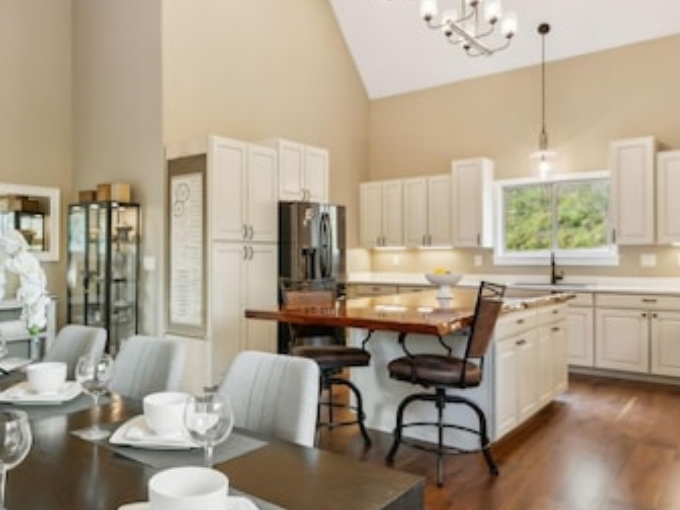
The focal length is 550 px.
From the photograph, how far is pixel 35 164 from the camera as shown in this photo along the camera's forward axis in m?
5.01

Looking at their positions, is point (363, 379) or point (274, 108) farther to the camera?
point (274, 108)

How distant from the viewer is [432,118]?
7518 millimetres

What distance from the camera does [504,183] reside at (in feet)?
23.0

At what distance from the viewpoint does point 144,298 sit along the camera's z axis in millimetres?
4800

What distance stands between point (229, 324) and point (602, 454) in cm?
278

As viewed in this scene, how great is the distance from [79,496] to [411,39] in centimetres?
692

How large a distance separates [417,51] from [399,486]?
22.1ft

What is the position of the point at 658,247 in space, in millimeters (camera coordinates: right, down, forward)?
(3109, -68, 6269)

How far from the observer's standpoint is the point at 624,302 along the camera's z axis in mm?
5848

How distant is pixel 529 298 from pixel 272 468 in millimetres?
3499

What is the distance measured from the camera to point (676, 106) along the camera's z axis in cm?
625

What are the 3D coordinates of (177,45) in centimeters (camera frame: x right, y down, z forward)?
(-147, -188, 478)

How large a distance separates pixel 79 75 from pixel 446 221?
14.8ft

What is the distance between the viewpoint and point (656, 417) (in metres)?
4.68

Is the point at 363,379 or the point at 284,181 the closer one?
the point at 363,379

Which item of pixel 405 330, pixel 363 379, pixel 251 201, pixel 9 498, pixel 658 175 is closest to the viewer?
pixel 9 498

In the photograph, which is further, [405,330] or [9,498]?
[405,330]

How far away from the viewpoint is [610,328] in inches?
232

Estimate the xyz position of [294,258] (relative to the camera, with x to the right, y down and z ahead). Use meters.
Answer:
(-0.46, 0.03, 5.20)

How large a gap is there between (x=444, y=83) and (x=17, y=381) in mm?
6591

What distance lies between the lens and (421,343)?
368 centimetres

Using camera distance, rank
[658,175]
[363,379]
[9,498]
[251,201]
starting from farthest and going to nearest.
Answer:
[658,175] → [251,201] → [363,379] → [9,498]
